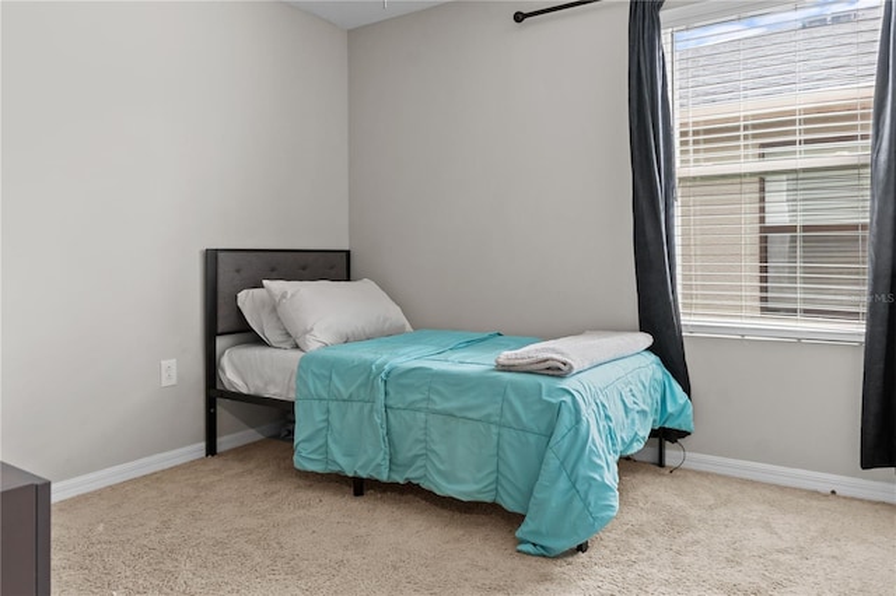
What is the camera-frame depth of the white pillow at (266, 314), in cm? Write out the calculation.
Opposite edges: (248, 288), (281, 349)
Actual span across the line of sight ≈ 32.9 cm
Span in the image = √((281 - 248)² + (349 - 288)²) = 69 px
Focal length ≈ 650 px
Depth = focal length × actual span / span in the image = 650 × 32.9 / 69 = 309.9 cm
